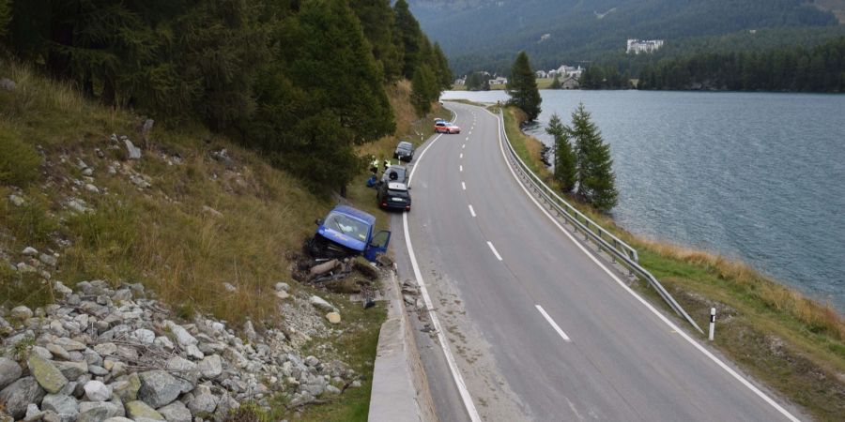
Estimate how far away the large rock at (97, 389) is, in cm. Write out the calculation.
Endpoints: (83, 390), (111, 390)
Actual size ~ 28.5 cm
Apparent size = 111 - 83 = 28 px
Focal length ~ 570 px
Distance = focal length * actual size / apparent size = 570 * 28.5 / 28 = 580.2 cm
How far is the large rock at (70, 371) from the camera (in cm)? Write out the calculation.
Endpoints: (53, 363), (87, 366)
Actual size ~ 36.2 cm
Apparent size = sqrt((87 - 53)**2 + (366 - 363)**2) = 34 px
Distance = focal length * actual size / apparent size = 570 * 36.2 / 34 = 606.9 cm
